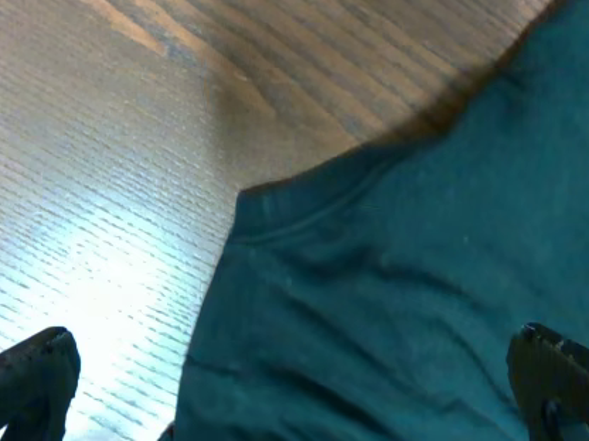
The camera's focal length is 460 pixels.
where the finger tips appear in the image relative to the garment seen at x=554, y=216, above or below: below
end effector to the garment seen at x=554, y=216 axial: 0.151m
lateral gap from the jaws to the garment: right 0.145m
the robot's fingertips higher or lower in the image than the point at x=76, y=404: higher
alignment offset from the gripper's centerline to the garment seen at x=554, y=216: right 0.145m / down 0.055m
